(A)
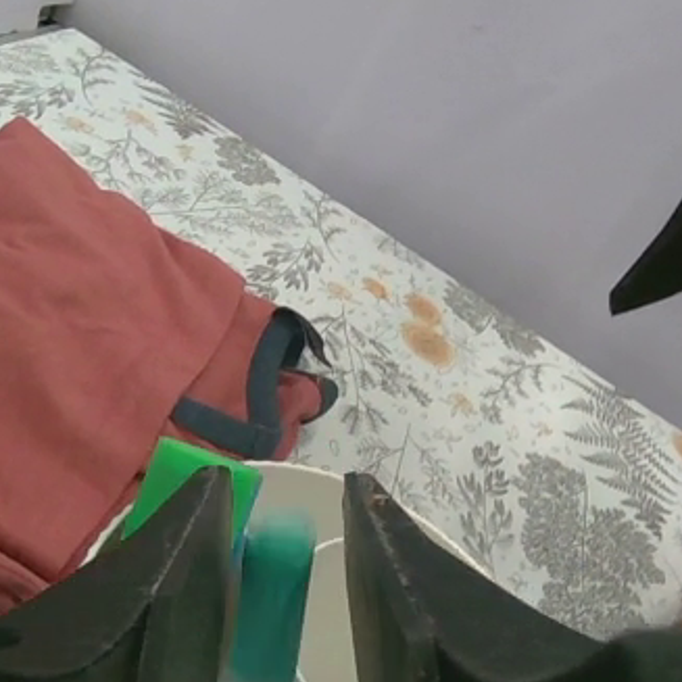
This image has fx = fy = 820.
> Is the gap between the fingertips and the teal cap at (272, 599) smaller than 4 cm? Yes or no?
Yes
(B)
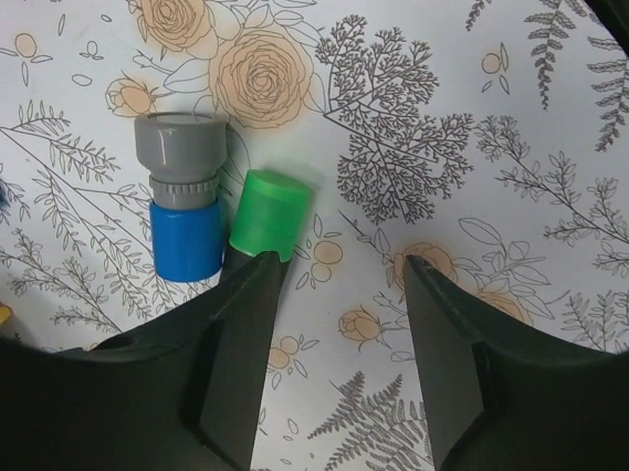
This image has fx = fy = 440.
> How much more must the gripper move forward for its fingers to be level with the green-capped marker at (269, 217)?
2.5 cm
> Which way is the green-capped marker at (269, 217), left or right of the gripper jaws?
Left
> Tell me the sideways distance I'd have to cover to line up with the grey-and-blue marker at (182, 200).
Left 5.9 cm
